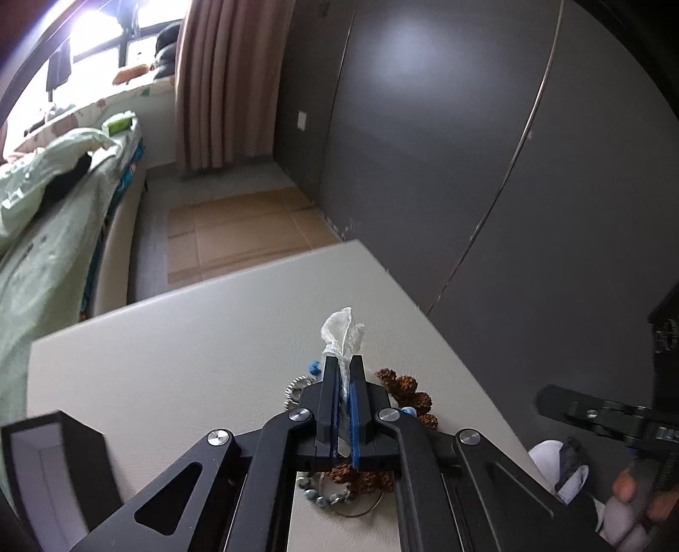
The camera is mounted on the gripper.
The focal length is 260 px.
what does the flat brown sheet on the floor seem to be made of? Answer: cardboard
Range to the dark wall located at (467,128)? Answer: 442 mm
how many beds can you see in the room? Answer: just one
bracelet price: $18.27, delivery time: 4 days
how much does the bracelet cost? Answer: the bracelet costs $18.27.
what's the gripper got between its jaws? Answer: a crumpled white tissue
